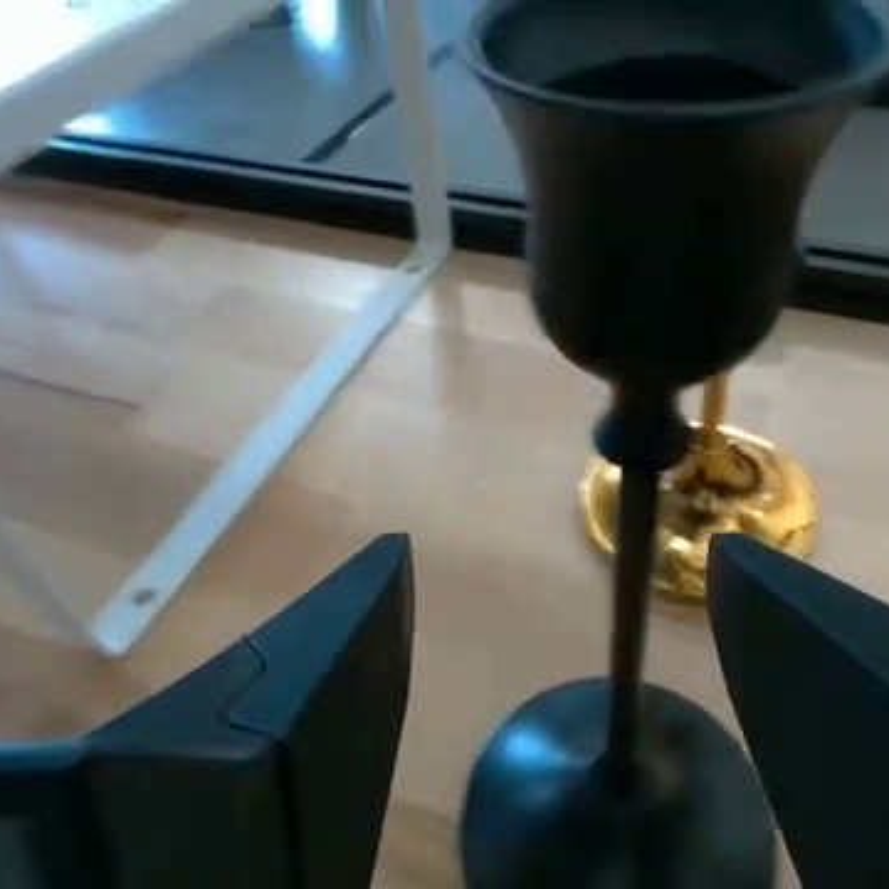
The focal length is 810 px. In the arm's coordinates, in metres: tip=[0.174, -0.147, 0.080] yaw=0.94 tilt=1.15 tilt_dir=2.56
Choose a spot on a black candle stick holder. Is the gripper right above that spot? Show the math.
Black candle stick holder: pixel (650, 295)
Spot straight below the gripper: (593, 797)
Error right in the image ≈ 0.009 m
Error up in the image ≈ 0.001 m
Image right, in the arm's axes = (cos(yaw), sin(yaw)) = (cos(0.94), sin(0.94)) = (0.590, 0.808)
Image up, in the arm's axes = (-sin(yaw), cos(yaw)) = (-0.808, 0.590)
Move = error right · image right + error up · image up = 0.009 · (0.590, 0.808) + 0.001 · (-0.808, 0.590) = (0.005, 0.008) m
Target = tip + move = (0.174, -0.147) + (0.005, 0.008) = (0.179, -0.139) m
Length of the move = √(0.005² + 0.008²) = 0.009 m
Lined up (within 0.02 m)? 0.009 < 0.02, so yes
